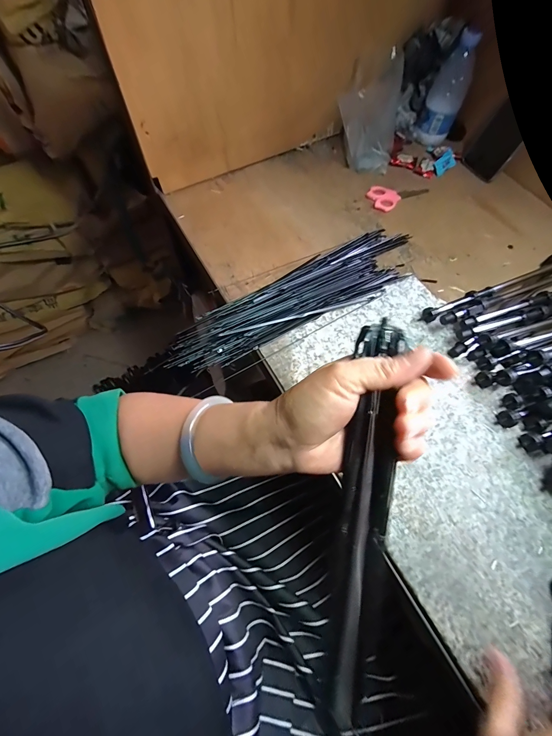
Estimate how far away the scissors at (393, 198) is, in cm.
56.1
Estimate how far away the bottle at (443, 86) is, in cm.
55.9
